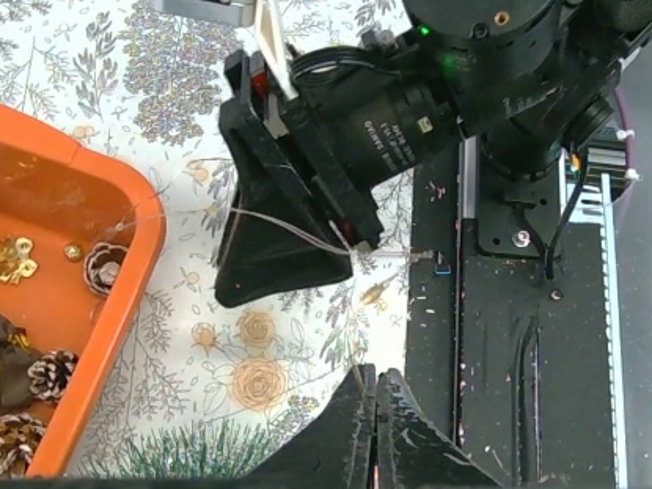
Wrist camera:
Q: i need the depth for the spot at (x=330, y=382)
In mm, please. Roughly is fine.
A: 454
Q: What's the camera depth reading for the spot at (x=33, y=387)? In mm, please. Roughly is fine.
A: 410
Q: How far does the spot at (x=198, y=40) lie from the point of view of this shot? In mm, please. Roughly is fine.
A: 569
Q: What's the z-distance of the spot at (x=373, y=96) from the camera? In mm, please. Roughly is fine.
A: 273
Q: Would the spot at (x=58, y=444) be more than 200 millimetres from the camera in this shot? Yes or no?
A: Yes.
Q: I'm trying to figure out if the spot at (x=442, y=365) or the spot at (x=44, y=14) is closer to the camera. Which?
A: spot at (x=442, y=365)
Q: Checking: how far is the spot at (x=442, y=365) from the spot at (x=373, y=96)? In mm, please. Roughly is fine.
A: 258
